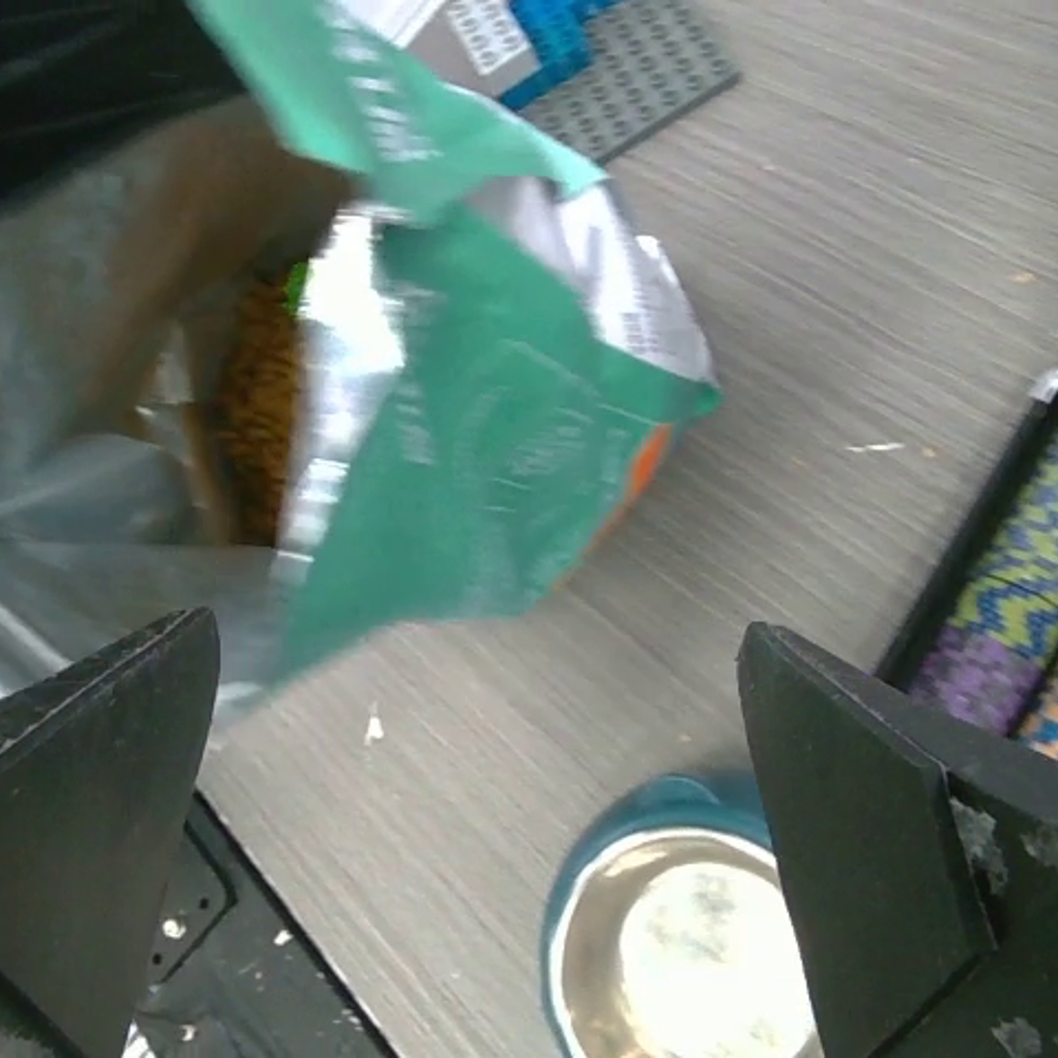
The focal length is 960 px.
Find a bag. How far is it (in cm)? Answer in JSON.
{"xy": [342, 153], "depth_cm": 16.0}
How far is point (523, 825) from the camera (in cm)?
47.0
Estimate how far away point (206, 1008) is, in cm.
50.0
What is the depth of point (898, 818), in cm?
9.3
